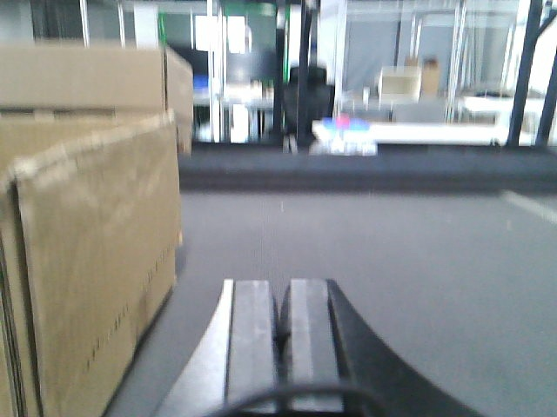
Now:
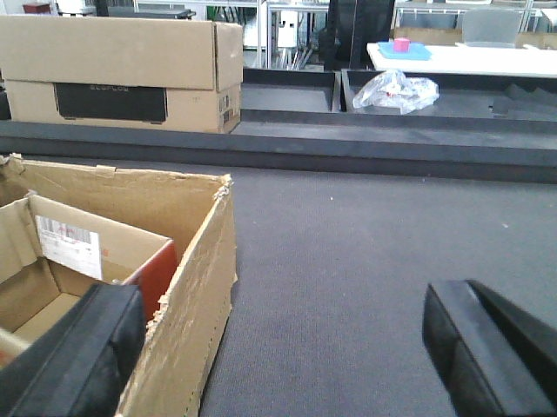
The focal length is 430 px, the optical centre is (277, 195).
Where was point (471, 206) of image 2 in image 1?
[415, 207]
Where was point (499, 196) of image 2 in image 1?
[440, 201]
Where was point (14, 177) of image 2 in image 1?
out of view
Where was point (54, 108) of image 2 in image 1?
out of view
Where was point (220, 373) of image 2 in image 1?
[161, 326]
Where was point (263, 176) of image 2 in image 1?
[213, 194]
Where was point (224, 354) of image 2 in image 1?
[167, 312]
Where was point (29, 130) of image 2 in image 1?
out of view
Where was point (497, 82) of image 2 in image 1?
[430, 146]
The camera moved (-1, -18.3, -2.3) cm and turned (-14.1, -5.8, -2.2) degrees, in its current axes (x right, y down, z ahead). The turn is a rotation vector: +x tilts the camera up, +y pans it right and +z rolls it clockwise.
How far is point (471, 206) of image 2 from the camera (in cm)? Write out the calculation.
In image 1: (415, 207)
Lens distortion: small
Corrected for the turn = (415, 207) rotated by (14.1, 5.8, 2.2) degrees = (470, 105)
Shift in y = 105 - 206 = -101 px
Pixels from centre = 105 - 195 = -90 px
Depth = (focal length · move down - pixels from centre · move ahead) / shift = (430 · (-18.3) - (-90) · (-2.3)) / (-101) = (-7869 - 207) / (-101) = -8076 / (-101) = 80.0 cm
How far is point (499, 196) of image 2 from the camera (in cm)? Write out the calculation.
In image 1: (440, 201)
Lens distortion: small
Corrected for the turn = (440, 201) rotated by (14.1, 5.8, 2.2) degrees = (499, 99)
Shift in y = 99 - 196 = -97 px
Pixels from centre = 99 - 195 = -96 px
Depth = (focal length · move down - pixels from centre · move ahead) / shift = (430 · (-18.3) - (-96) · (-2.3)) / (-97) = (-7869 - 220.8) / (-97) = -8089.8 / (-97) = 83.4 cm
